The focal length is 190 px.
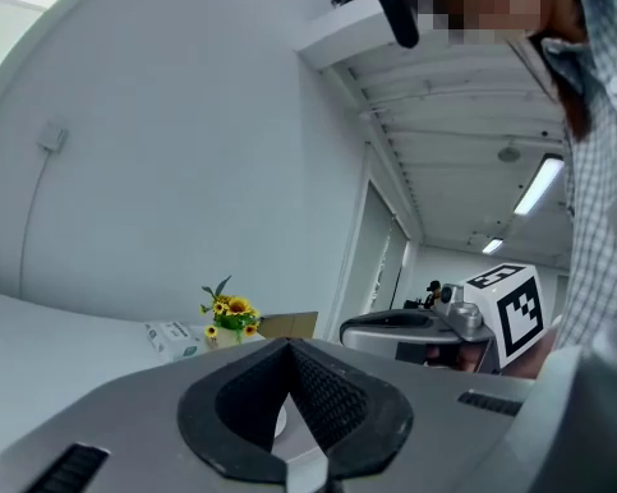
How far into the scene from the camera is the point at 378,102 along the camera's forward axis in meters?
1.50

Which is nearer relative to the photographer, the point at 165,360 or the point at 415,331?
the point at 415,331

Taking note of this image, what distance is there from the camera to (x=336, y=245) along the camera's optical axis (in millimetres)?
1596

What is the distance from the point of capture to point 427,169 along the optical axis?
2.29m

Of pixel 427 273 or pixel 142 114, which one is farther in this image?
pixel 427 273

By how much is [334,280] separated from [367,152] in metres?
1.30

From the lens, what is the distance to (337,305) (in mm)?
1694

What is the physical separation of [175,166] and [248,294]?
0.68 metres

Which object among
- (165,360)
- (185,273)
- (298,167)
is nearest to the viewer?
(165,360)

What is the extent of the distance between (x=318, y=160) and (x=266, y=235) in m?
0.66

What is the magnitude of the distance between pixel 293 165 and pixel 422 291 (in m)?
4.75

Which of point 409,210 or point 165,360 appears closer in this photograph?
point 165,360

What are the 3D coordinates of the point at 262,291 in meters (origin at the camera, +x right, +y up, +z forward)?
(-0.248, -0.250, 1.016)

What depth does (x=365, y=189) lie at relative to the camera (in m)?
1.84

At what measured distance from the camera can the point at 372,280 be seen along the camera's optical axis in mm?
2975

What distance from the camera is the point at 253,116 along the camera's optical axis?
80.5cm

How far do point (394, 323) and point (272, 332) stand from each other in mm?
1031

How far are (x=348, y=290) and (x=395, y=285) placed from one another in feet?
8.79

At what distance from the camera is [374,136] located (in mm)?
1722

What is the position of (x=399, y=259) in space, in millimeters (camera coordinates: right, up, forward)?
(2054, -299, 4237)

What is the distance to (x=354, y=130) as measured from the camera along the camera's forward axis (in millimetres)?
1603

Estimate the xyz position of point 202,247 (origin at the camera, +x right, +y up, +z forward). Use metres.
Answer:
(-0.432, -0.002, 0.715)

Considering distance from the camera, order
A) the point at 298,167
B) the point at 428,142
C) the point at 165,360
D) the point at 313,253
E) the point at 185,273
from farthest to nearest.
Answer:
1. the point at 428,142
2. the point at 313,253
3. the point at 298,167
4. the point at 185,273
5. the point at 165,360
